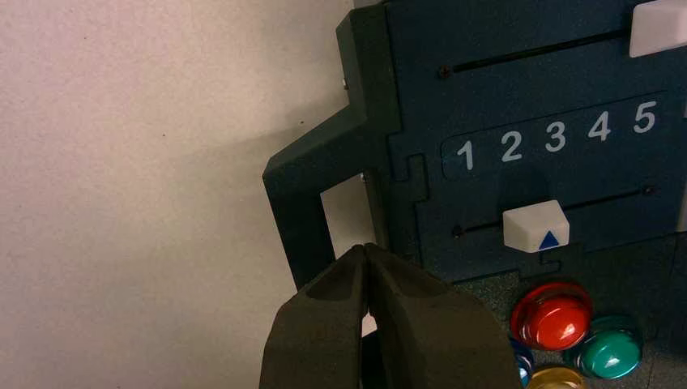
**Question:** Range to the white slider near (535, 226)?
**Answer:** Maybe 11.3 cm.

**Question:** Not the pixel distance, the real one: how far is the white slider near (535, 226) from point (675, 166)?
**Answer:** Close to 5.9 cm.

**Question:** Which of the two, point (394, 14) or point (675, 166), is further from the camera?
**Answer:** Point (675, 166) lies farther out.

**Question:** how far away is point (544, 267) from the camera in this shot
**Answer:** It's about 13.5 cm away.

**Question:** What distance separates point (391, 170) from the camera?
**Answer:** Its depth is about 11.5 cm.

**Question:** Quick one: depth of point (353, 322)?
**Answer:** The depth is 7.7 cm.

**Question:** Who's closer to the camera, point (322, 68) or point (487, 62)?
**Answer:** Point (487, 62), I think.

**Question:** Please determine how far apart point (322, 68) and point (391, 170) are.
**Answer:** 9.2 cm or so.

